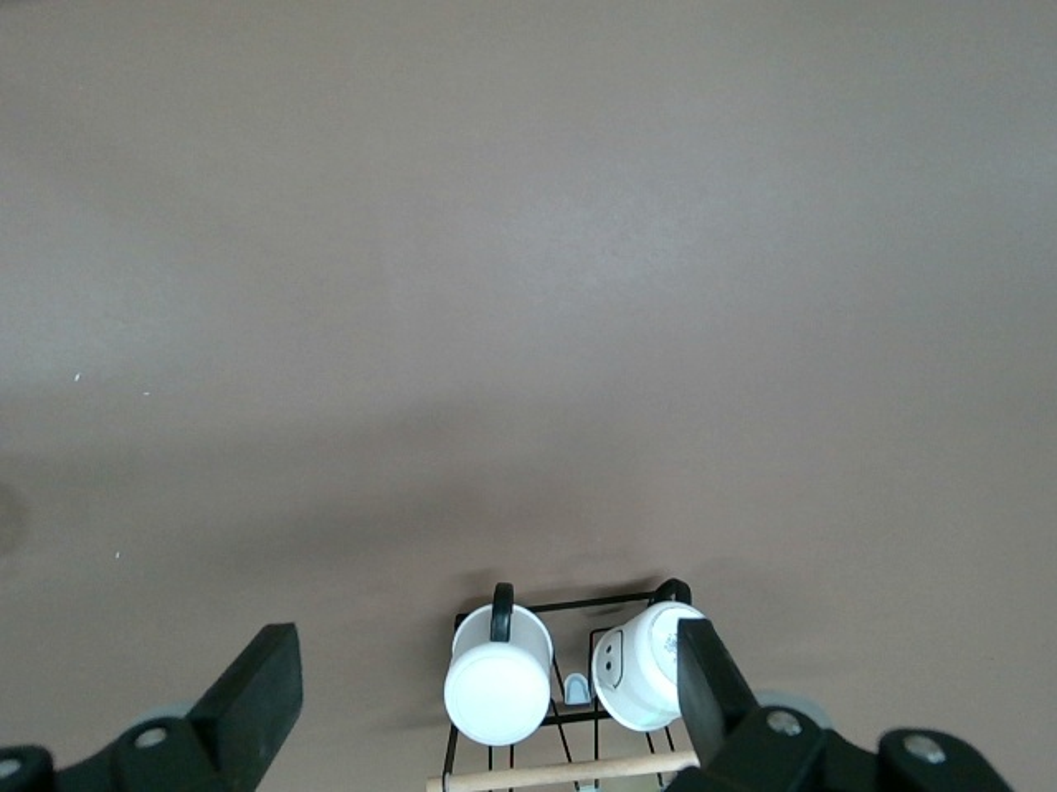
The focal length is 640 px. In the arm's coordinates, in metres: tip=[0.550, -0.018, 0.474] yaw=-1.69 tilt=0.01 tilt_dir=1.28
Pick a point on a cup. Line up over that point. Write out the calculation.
Cup: pixel (497, 685)
Spot straight below the gripper: (519, 405)
Error right in the picture ≈ -0.019 m
Error up in the picture ≈ -0.209 m
Picture right, in the arm's axes = (cos(yaw), sin(yaw)) = (cos(-1.69), sin(-1.69)) = (-0.119, -0.993)
Picture up, in the arm's axes = (-sin(yaw), cos(yaw)) = (0.993, -0.119)
Move = error right · picture right + error up · picture up = -0.019 · (-0.119, -0.993) + (-0.209) · (0.993, -0.119) = (-0.205, 0.044) m
Target = tip + move = (0.550, -0.018) + (-0.205, 0.044) = (0.345, 0.026) m
Distance to move = √((-0.205)² + 0.044²) = 0.210 m
Already lined up (within 0.02 m)? 0.210 ≥ 0.02, so no
